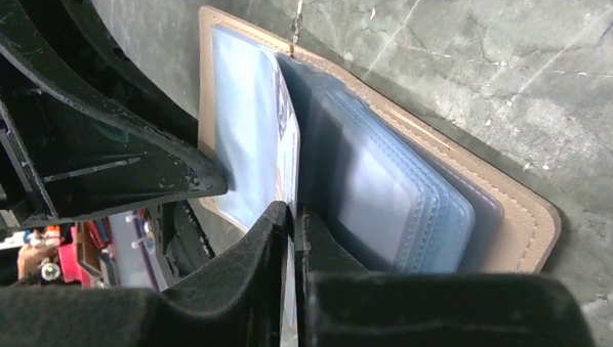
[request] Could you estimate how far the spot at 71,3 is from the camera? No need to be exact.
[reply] Roughly 20 centimeters.
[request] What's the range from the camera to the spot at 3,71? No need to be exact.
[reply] Roughly 18 centimeters.
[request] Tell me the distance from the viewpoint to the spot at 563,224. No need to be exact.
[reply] Roughly 9 centimeters.
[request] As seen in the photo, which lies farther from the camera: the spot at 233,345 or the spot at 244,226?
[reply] The spot at 244,226.
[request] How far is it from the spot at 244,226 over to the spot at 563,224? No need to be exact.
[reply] Roughly 15 centimeters.
